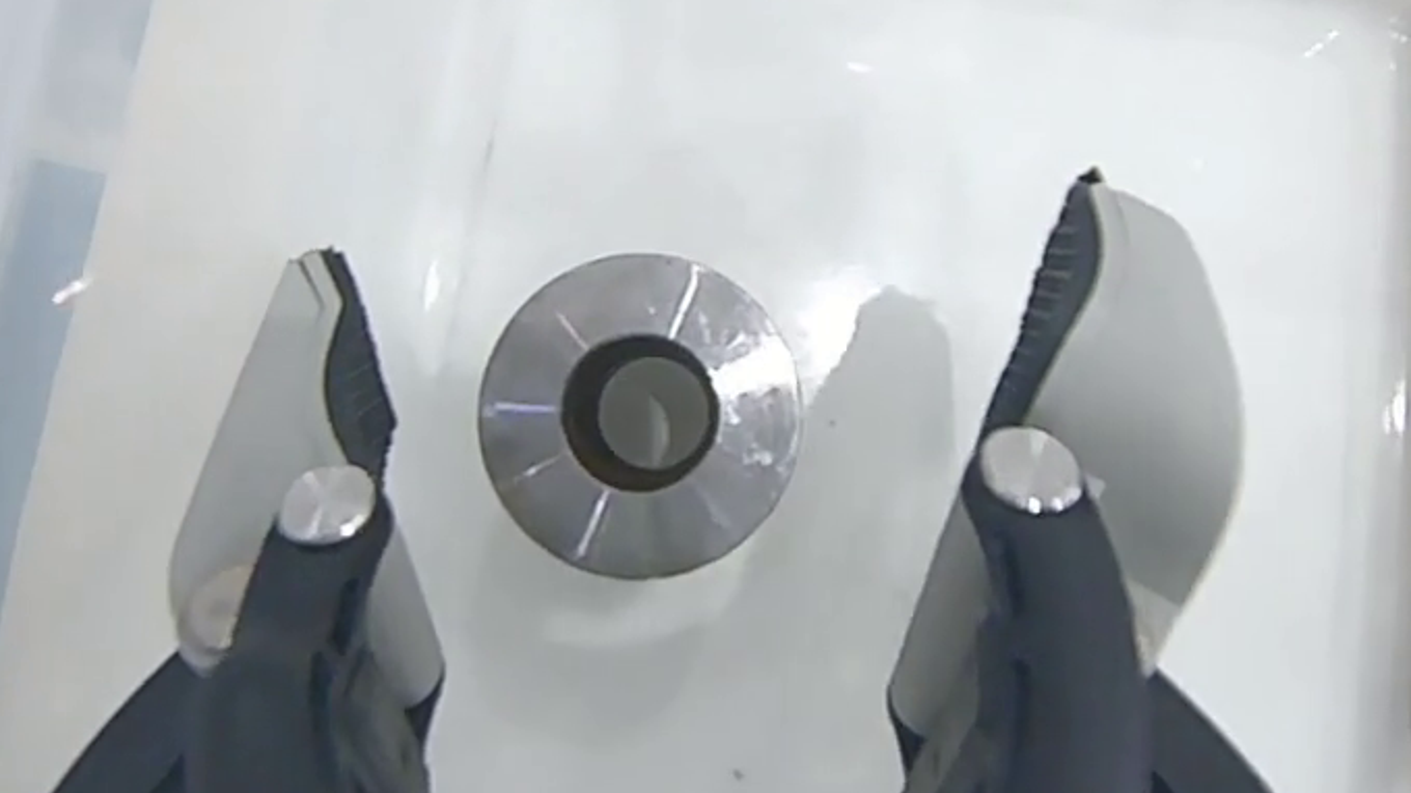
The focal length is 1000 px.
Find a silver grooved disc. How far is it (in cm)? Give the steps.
Location: (714, 341)
Edge pixels: (525, 531), (754, 302)
Span in pixels = sqrt((754 - 525)**2 + (531 - 302)**2) = 324 px
Actual span ~ 3.7 cm
Distance from the camera = focal length * actual span / span in pixels = 1000 * 3.7 / 324 = 11.4 cm
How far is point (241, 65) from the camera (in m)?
0.17
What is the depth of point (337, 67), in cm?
17.3
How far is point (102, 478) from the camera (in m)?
0.16
